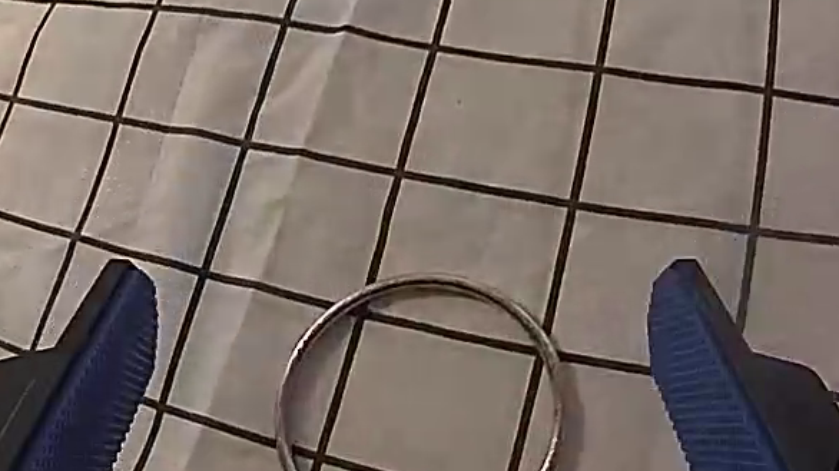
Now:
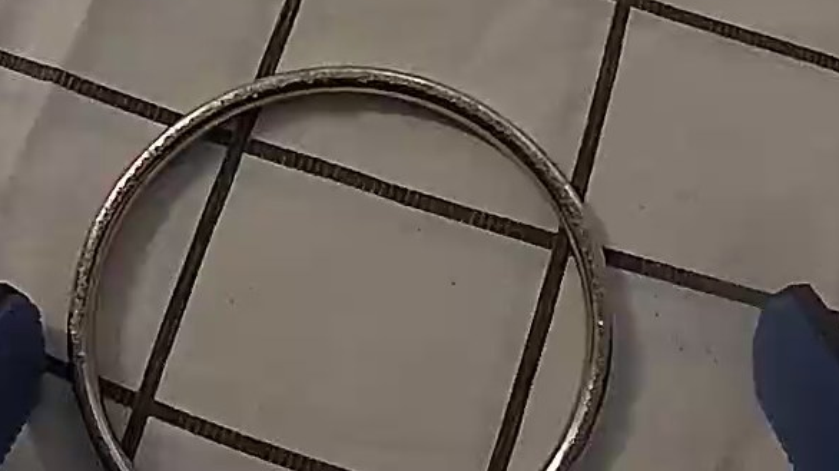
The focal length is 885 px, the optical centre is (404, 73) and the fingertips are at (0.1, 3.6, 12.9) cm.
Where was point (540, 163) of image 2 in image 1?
[523, 317]
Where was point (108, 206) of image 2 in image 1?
[293, 357]
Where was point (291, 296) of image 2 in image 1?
[394, 394]
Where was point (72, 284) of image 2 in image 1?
[276, 399]
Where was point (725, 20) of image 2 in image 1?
[636, 208]
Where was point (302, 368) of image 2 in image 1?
[403, 432]
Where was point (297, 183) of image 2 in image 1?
[395, 333]
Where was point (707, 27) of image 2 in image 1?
[625, 215]
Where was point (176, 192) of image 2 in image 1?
[330, 345]
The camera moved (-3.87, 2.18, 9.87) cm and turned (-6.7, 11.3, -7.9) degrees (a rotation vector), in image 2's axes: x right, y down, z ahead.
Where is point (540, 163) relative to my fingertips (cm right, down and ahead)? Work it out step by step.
Same point in image 1: (523, 317)
Lens distortion: small
With the camera's turn undone = (523, 317) rotated by (6.7, -11.3, 7.9) degrees = (321, 210)
Parallax in x = 321 - 540 = -219 px
Pixels from centre = 321 - 404 = -83 px
Depth = (focal length * move right - pixels from centre * move ahead) / parallax = (885 * (-3.87) - (-83) * 9.87) / (-219) = (-3424.95 - (-819.21)) / (-219) = -2605.74 / (-219) = 11.9 cm
Right of the camera = (x - centre x) * depth / focal length = (540 - 404) * 11.9 / 885 = 1.8 cm
Down from the camera = (y - centre y) * depth / focal length = (163 - 73) * 11.9 / 885 = 1.2 cm
Offset = (right, down, depth) - fingertips = (1.8, 1.2, 11.9) - (0.1, 3.6, 12.9) = (1.7, -2.4, -1.0) cm
Is that point where the fingertips would close? no
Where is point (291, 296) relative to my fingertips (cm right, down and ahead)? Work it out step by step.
Same point in image 1: (394, 394)
Lens distortion: small
With the camera's turn undone = (394, 394) rotated by (6.7, -11.3, 7.9) degrees = (183, 272)
Parallax in x = 183 - 291 = -108 px
Pixels from centre = 183 - 404 = -221 px
Depth = (focal length * move right - pixels from centre * move ahead) / parallax = (885 * (-3.87) - (-221) * 9.87) / (-108) = (-3424.95 - (-2181.27)) / (-108) = -1243.68 / (-108) = 11.5 cm
Right of the camera = (x - centre x) * depth / focal length = (291 - 404) * 11.5 / 885 = -1.5 cm
Down from the camera = (y - centre y) * depth / focal length = (296 - 73) * 11.5 / 885 = 2.9 cm
Offset = (right, down, depth) - fingertips = (-1.5, 2.9, 11.5) - (0.1, 3.6, 12.9) = (-1.6, -0.7, -1.4) cm
Is that point where the fingertips would close? maybe
